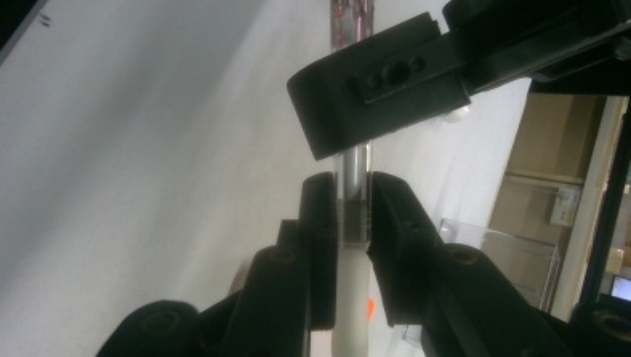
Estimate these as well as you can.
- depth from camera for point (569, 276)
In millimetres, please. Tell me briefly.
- Close to 1311 mm.
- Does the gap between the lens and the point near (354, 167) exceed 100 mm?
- No
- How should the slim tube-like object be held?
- Gently, without squeezing too hard.
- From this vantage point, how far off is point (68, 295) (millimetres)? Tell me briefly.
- I'd say 116 mm.
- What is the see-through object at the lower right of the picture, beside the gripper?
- It looks like a clear plastic box or tray.
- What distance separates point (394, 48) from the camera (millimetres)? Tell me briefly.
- Roughly 69 mm.
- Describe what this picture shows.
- Black gripper fingers hold a slim, partly clear tube-like object above a white surface, while another black gripper part reaches across its upper section.
